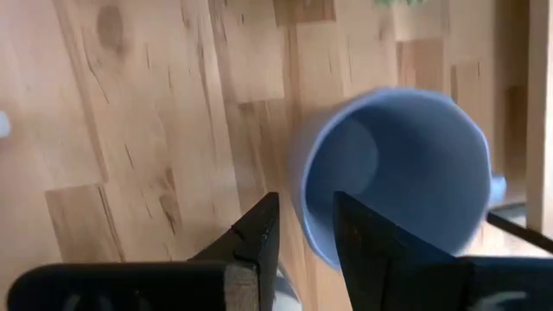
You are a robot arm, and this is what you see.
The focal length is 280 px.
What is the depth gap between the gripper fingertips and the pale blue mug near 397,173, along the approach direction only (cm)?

Around 7.3 cm to go.

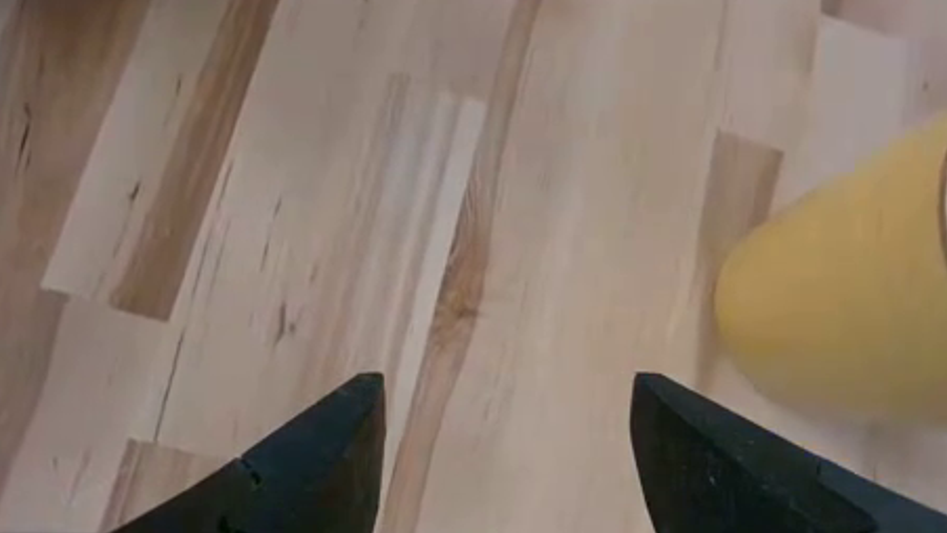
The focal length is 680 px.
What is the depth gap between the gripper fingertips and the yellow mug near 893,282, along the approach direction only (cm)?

Around 6.3 cm to go.

